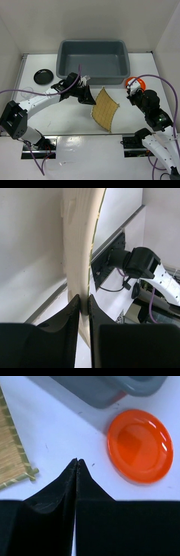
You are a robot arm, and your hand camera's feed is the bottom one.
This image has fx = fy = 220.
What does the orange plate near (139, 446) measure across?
15.3 cm
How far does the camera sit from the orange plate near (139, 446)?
43.5 cm
